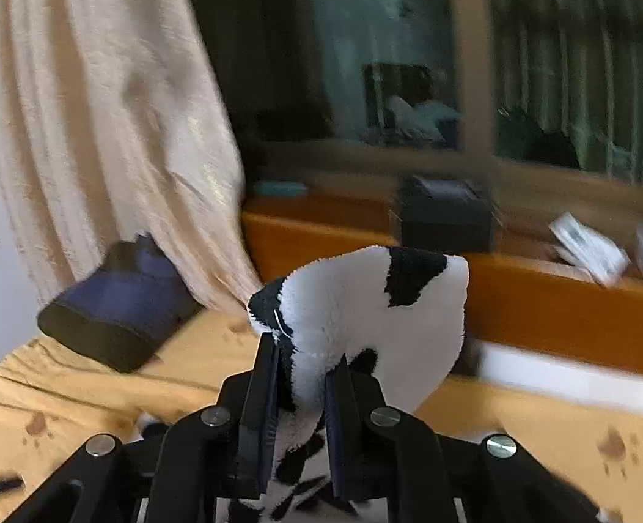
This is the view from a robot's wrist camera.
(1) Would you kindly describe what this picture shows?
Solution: A black two-jaw gripper holds up a fluffy black-and-white cloth over a yellow-covered surface, with a curtain, a dark blue item and a window behind it.
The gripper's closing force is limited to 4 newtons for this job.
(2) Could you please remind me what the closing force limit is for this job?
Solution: 4 newtons
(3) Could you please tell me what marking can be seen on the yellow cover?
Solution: The yellow cover has brown paw-print shapes on it.
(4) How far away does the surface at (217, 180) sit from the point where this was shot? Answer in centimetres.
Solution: Roughly 49.7 cm.
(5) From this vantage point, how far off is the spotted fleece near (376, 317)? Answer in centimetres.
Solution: Roughly 11.8 cm.
